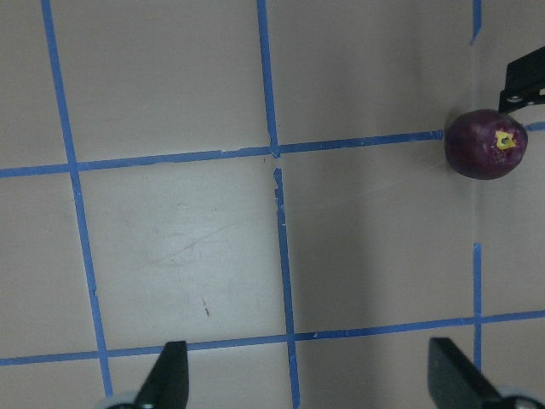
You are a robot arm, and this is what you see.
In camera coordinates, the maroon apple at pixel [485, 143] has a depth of 39.7 centimetres.
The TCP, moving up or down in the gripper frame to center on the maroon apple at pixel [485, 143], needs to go 9.3 centimetres up.
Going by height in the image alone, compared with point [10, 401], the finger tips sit higher.
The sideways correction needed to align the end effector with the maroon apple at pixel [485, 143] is 19.8 centimetres right.
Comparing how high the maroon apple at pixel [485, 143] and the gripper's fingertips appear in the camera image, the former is higher.
